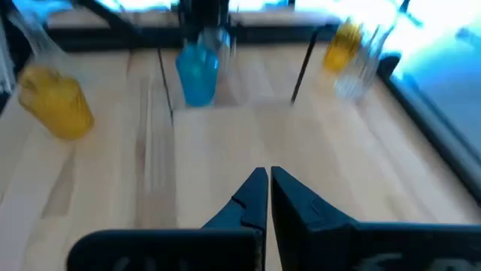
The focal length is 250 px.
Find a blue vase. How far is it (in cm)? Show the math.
Pixel: (198, 60)
Endpoints: (179, 75), (216, 75)
Span in the image = 216 - 179 = 37 px
Real span ≈ 6.3 cm
Distance = focal length * real span / span in the image = 250 * 6.3 / 37 = 42.6 cm
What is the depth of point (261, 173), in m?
0.099
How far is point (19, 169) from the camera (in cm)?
34.6
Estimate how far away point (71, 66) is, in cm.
48.6
